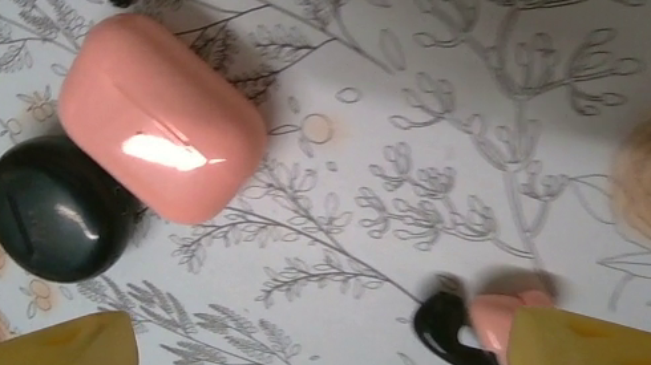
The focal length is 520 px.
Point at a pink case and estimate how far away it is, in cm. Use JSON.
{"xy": [162, 117], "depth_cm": 13.7}
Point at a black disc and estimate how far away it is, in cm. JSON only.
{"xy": [53, 207], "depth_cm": 15.6}
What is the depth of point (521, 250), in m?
0.143
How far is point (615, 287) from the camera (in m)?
0.139
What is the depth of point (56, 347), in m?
0.076
